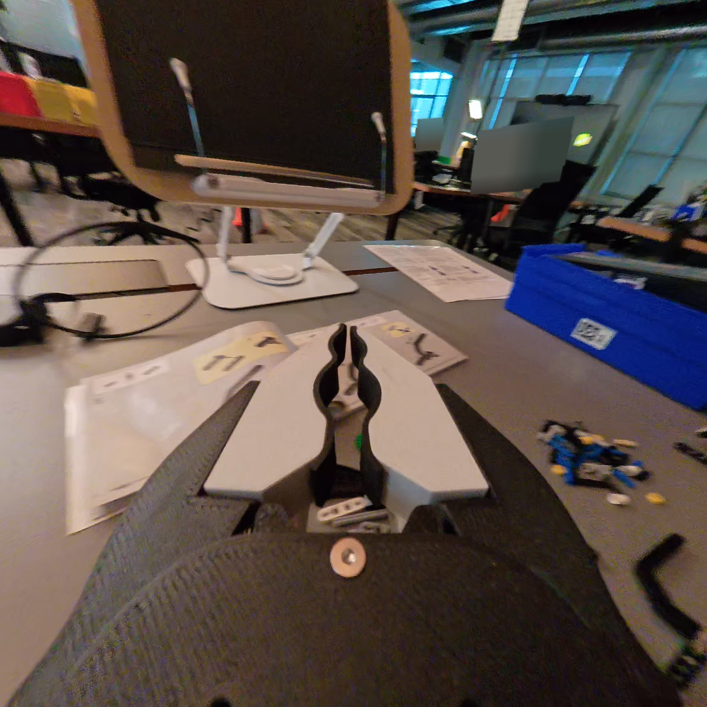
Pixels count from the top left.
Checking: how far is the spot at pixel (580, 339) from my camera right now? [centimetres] 43.0
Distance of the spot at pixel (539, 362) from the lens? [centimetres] 38.7
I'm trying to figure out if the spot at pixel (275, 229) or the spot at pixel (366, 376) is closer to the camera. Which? spot at pixel (366, 376)
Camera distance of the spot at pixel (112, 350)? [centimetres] 27.9
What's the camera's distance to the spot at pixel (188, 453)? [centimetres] 7.2
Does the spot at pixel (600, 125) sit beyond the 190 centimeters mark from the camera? yes
